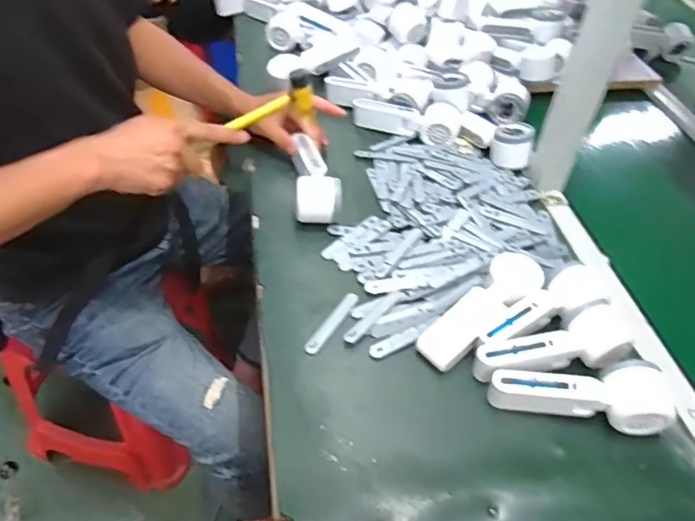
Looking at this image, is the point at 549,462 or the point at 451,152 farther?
the point at 451,152

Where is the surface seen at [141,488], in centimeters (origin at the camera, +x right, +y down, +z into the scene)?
(-43.7, 48.5, 116.7)

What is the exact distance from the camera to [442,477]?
507 millimetres

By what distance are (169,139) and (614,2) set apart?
1.758 feet

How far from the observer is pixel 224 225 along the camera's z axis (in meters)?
1.03

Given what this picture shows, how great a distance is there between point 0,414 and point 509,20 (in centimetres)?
144.7

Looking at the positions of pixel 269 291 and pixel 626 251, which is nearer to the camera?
pixel 269 291

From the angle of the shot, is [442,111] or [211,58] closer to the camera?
[442,111]

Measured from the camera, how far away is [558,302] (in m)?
0.61

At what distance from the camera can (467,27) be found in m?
1.01

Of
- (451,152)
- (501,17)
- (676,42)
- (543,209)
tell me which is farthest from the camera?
(676,42)

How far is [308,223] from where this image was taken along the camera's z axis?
707mm

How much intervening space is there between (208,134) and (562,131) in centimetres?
46.6

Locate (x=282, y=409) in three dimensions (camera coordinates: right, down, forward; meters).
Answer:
(-0.063, 0.146, 0.538)

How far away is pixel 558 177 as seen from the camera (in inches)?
30.60

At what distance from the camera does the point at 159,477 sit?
118.1cm

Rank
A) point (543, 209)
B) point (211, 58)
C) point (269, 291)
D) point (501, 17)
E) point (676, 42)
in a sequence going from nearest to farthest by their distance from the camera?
point (269, 291) < point (543, 209) < point (501, 17) < point (676, 42) < point (211, 58)

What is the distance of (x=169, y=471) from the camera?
1192mm

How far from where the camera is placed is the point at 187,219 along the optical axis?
0.97 meters

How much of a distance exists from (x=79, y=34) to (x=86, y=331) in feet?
1.29

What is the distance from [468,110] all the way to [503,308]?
0.44 meters

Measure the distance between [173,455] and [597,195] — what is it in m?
1.03

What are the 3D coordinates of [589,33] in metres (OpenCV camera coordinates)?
(0.293, -0.275, 0.667)
